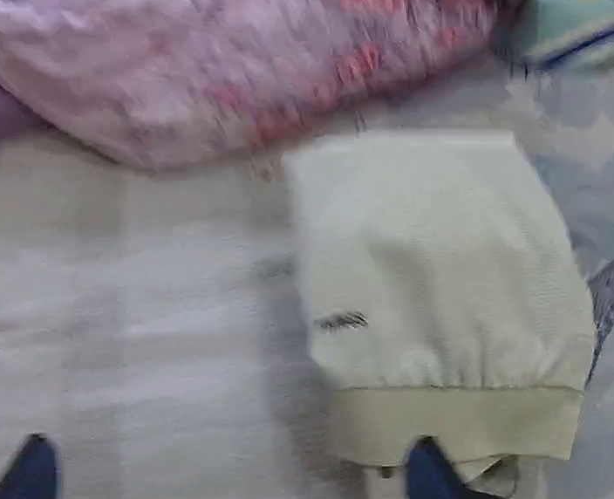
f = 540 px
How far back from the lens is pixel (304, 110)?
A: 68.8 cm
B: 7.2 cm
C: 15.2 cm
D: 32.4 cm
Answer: A
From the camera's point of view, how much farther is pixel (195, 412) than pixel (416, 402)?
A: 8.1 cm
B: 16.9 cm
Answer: A
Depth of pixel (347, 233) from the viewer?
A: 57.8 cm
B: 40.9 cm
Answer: B
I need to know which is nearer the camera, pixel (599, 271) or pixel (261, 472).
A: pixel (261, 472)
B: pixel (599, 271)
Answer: A
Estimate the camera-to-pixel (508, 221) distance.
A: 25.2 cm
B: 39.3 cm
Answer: B
